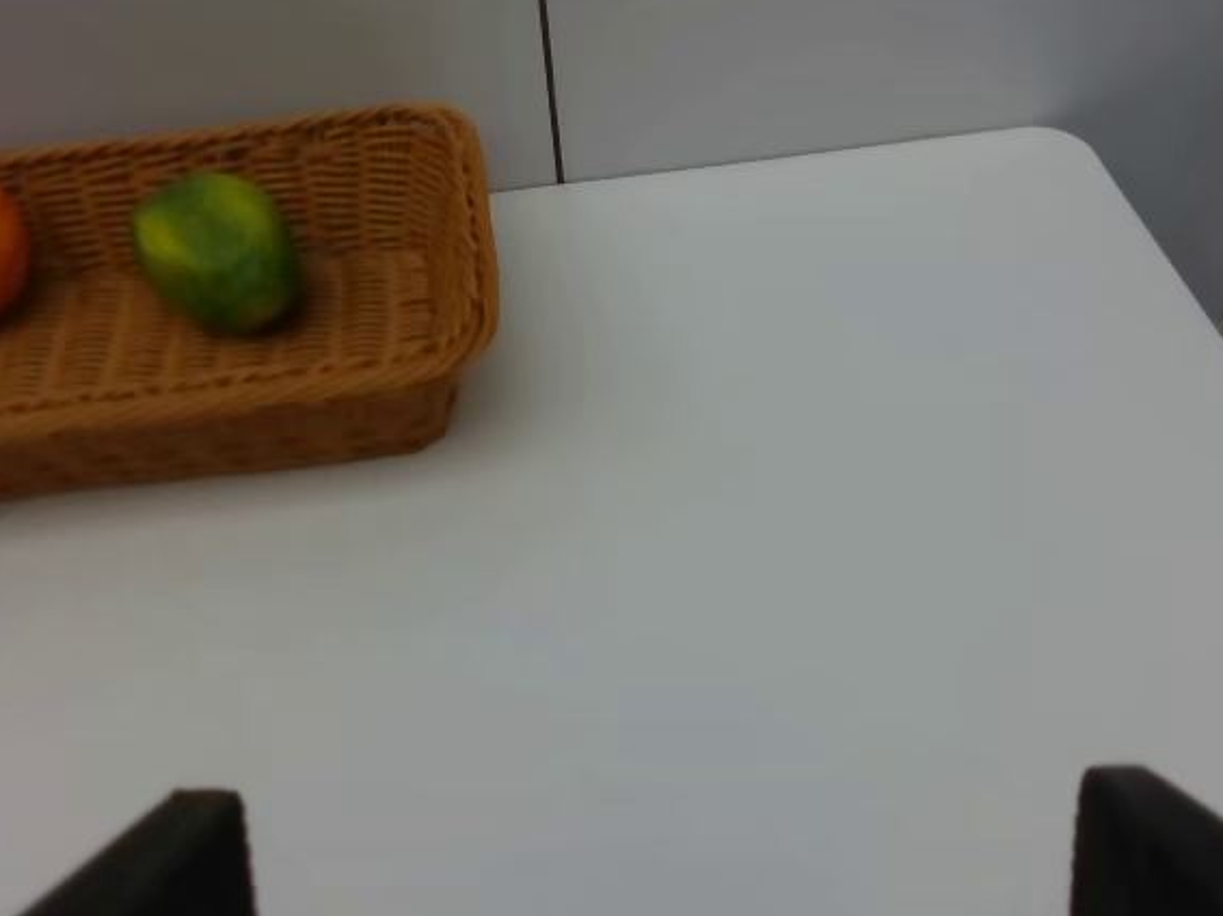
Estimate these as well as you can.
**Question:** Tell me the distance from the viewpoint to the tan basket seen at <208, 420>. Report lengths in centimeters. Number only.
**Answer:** 48.0

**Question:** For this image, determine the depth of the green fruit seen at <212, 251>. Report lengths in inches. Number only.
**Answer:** 21.6

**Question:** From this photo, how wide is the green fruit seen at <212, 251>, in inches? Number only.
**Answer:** 2.5

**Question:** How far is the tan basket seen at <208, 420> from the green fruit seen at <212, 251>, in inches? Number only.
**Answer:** 4.1

